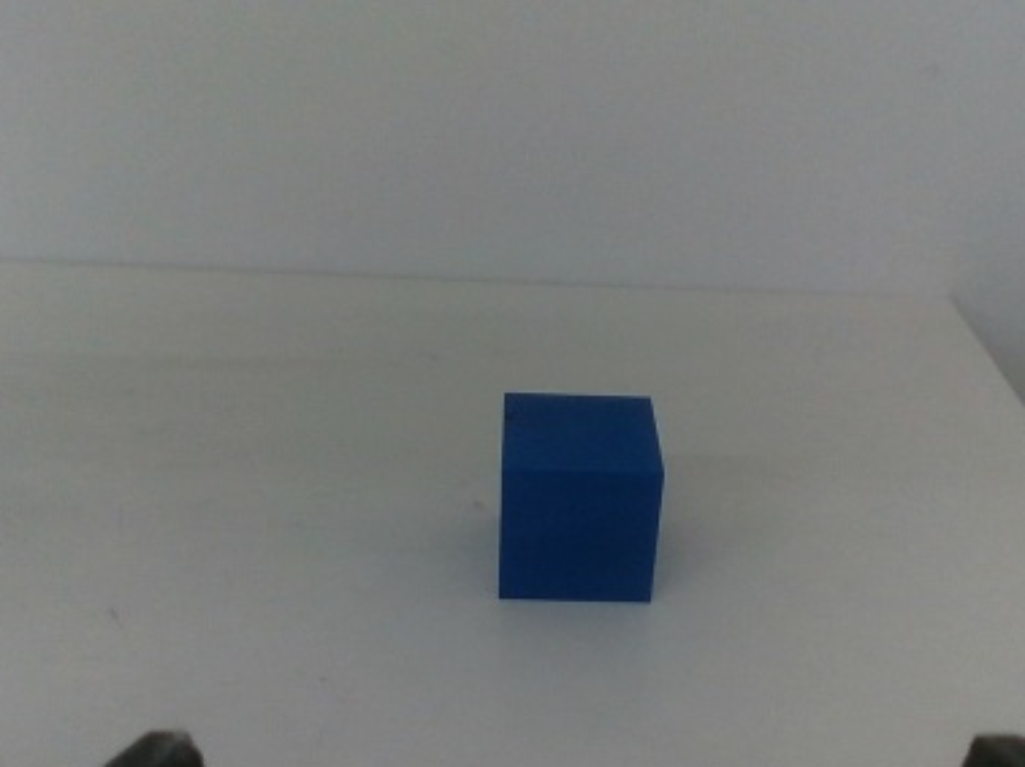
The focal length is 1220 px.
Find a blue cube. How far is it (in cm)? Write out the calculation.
Location: (581, 464)
Edge pixels: (579, 600), (584, 397)
Apparent span = √((584 - 579)² + (600 - 397)²) = 203 px
Real span ≈ 6.8 cm
Distance = focal length · real span / apparent span = 1220 · 6.8 / 203 = 40.9 cm
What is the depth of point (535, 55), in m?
0.588
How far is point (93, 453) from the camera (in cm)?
47.7
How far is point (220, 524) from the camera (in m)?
0.437
